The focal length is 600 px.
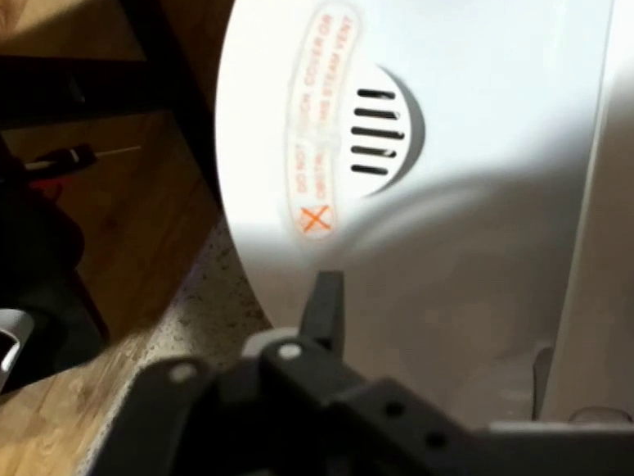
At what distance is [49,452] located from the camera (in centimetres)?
164.5

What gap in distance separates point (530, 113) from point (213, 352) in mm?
385

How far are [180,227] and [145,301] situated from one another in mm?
209

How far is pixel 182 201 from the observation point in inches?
54.99

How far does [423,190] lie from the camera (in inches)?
7.24

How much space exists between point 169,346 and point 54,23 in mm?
1121

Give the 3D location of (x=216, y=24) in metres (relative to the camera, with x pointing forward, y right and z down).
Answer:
(1.347, -0.218, -0.470)

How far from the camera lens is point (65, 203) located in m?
1.477

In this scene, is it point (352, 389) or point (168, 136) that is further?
point (168, 136)

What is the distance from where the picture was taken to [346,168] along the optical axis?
0.611 feet

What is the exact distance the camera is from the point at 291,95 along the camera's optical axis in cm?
18.5

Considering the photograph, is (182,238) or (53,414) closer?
(182,238)

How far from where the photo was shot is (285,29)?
0.182 m

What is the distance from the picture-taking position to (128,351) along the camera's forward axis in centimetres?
152.6

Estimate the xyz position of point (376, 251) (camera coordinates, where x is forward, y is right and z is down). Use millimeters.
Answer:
(192, 19, 4)

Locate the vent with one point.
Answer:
(379, 131)

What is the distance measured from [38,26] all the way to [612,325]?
1.491 metres
